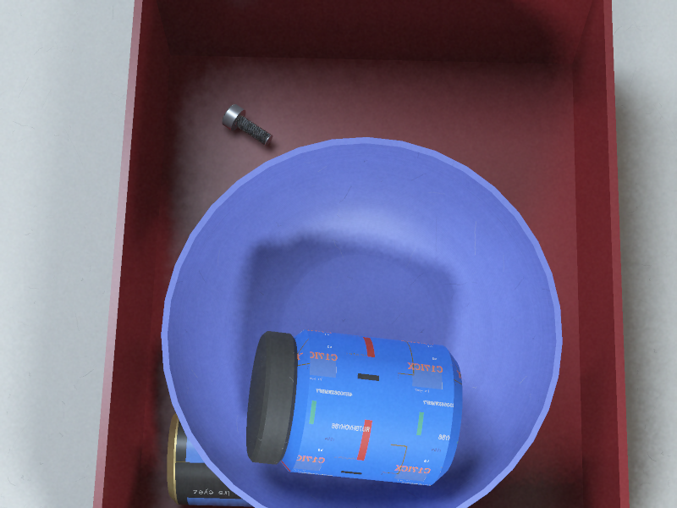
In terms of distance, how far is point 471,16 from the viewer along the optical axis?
86.3cm

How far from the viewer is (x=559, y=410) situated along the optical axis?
0.848m

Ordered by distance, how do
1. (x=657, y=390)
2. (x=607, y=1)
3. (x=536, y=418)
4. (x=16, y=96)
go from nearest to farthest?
(x=536, y=418) → (x=607, y=1) → (x=657, y=390) → (x=16, y=96)

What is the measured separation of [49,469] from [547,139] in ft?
1.169

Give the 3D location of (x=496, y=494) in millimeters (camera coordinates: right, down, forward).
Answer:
(89, 136, 832)

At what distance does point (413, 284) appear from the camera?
766 millimetres

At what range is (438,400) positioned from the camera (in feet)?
2.285

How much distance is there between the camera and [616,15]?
3.059 ft

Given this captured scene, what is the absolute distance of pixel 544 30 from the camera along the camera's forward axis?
2.877ft

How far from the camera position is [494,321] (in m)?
0.756

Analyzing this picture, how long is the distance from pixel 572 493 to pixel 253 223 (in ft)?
0.810

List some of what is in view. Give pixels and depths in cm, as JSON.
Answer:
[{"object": "jar", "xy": [354, 406], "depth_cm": 68.8}]

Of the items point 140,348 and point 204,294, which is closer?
point 204,294

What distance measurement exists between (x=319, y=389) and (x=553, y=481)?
0.208 metres

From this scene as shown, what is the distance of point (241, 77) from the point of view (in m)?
0.917

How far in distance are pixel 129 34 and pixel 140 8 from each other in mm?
131

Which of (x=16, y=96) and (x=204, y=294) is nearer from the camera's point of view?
(x=204, y=294)

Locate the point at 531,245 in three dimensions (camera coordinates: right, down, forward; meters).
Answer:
(0.094, -0.004, 0.719)
